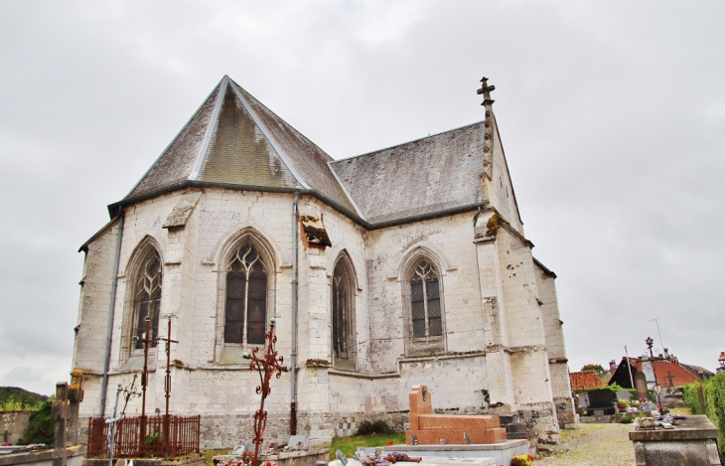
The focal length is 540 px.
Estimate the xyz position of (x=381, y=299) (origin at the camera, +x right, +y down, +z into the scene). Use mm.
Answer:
(664, 2281, 18547)

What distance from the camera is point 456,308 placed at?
17.3m

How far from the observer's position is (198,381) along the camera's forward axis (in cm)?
1373

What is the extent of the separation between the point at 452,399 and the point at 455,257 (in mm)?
4475

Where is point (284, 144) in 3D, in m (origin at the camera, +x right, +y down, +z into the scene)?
(-2.74, -3.10, 18.98)

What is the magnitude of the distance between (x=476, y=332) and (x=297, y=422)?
6.20 m

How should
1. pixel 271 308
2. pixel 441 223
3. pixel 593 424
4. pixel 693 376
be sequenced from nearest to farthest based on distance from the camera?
pixel 271 308 → pixel 441 223 → pixel 593 424 → pixel 693 376

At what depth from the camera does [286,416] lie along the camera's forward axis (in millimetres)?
14094

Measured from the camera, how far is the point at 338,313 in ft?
56.7

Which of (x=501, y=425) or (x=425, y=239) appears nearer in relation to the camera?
(x=501, y=425)

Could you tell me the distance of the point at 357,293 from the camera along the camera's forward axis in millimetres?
18094

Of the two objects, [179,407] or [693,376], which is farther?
[693,376]

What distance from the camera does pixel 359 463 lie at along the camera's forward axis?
800 centimetres

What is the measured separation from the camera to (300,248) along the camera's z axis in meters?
15.6

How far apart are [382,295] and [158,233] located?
754 centimetres

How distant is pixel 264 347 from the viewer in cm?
1482

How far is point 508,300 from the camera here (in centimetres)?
1711

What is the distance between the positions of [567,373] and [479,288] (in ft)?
17.7

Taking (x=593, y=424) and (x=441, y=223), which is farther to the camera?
(x=593, y=424)

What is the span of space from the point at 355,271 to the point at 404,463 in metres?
10.5

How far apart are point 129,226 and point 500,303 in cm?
1135

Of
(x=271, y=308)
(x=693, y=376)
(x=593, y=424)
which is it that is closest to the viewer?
(x=271, y=308)

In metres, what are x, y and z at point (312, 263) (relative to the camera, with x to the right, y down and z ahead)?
(-1.39, 0.86, 15.04)
